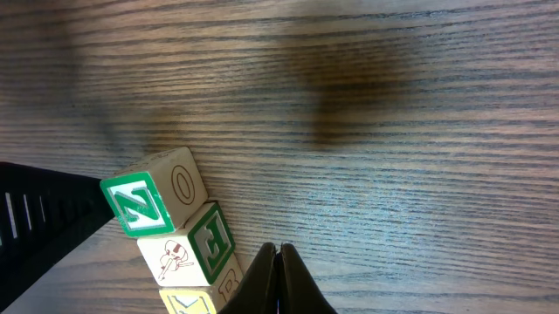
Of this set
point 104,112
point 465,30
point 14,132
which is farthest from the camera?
point 14,132

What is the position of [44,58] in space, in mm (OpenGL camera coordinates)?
(-121, 51, -146)

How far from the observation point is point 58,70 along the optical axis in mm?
146

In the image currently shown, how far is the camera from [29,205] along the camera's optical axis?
0.343ft

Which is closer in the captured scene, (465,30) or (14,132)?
(465,30)

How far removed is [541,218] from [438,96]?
6.4 cm

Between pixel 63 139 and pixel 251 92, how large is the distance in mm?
123

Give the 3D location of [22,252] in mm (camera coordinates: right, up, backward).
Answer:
(-93, -35, -102)

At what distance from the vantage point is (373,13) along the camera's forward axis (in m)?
0.099

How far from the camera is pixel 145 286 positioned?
0.194m

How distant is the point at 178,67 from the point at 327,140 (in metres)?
0.074

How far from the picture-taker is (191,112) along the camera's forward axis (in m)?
0.134

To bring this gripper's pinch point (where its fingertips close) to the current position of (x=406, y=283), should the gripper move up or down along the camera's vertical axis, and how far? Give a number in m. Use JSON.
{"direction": "down", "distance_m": 0.027}

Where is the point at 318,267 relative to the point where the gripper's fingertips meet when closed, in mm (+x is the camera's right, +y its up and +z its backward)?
(22, -23, -52)

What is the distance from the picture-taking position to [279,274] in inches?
3.10

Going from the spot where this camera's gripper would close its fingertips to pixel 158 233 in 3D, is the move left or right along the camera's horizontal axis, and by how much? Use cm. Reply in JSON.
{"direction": "left", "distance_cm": 5.2}

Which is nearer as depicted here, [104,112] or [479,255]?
[479,255]

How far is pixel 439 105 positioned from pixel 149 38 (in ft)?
0.405

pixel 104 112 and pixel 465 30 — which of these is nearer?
pixel 465 30

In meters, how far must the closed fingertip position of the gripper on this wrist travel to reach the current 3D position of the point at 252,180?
0.050

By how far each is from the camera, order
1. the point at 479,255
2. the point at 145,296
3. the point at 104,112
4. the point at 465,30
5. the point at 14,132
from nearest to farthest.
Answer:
the point at 465,30 < the point at 479,255 < the point at 104,112 < the point at 14,132 < the point at 145,296

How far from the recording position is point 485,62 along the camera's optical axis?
9.5cm

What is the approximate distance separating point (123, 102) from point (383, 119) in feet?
0.407

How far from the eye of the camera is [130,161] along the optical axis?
15.6 centimetres

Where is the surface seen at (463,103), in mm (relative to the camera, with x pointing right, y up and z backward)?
(67, 19, -102)

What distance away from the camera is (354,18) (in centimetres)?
10.1
